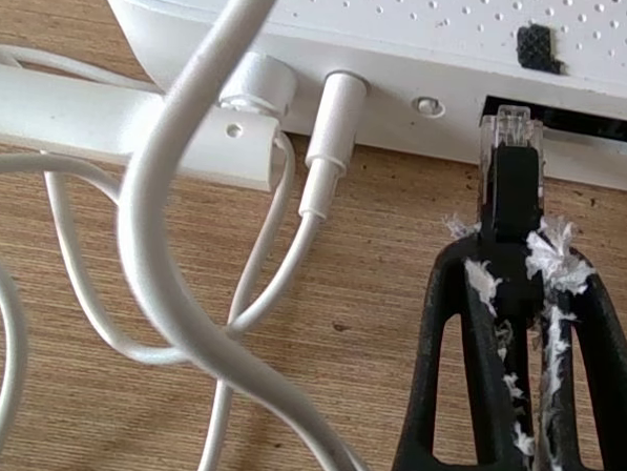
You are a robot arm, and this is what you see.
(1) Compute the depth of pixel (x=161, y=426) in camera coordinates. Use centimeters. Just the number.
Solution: 14.2
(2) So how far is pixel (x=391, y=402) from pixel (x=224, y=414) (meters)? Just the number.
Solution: 0.034
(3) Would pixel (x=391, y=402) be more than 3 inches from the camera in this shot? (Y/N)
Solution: Y.
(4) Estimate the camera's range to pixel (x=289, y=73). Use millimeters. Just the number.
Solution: 143
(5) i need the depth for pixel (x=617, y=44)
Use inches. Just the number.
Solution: 5.0
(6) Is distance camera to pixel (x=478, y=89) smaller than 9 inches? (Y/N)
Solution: Y.
